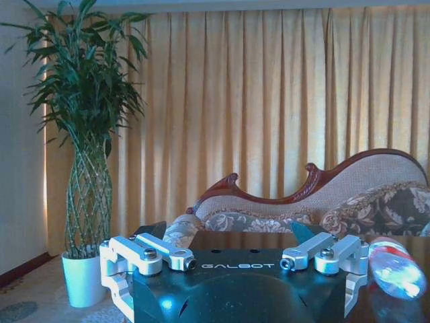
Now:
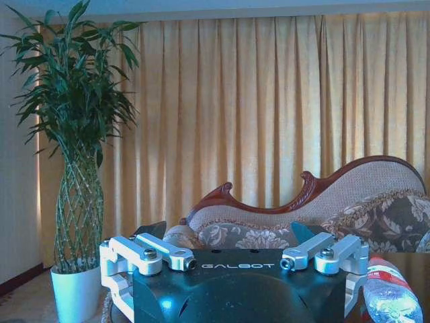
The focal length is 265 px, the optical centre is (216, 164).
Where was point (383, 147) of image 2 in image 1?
[387, 141]
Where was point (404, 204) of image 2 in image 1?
[407, 195]
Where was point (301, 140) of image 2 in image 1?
[306, 133]
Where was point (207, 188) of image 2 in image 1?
[213, 178]
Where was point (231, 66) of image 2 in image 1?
[237, 58]
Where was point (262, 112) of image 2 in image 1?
[267, 104]
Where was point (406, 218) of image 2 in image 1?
[408, 209]
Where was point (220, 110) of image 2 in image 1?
[226, 102]
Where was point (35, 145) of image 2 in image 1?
[43, 135]
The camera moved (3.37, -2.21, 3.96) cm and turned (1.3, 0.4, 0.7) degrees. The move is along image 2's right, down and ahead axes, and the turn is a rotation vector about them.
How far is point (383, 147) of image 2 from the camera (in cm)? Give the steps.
Same point in image 1: (387, 141)
Lens distortion: small
Without the rotation = (387, 141) rotated by (-1.3, -0.4, -0.7) degrees = (384, 145)
Disparity in y = 145 - 147 = -2 px, too small to triangulate
Depth by eye ≈ 237.2 cm
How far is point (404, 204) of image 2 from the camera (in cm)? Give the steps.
Same point in image 1: (407, 195)
Lens distortion: small
Without the rotation = (407, 195) rotated by (-1.3, -0.4, -0.7) degrees = (405, 199)
Disparity in y = 199 - 204 = -5 px, too small to triangulate
Depth by eye ≈ 154.7 cm
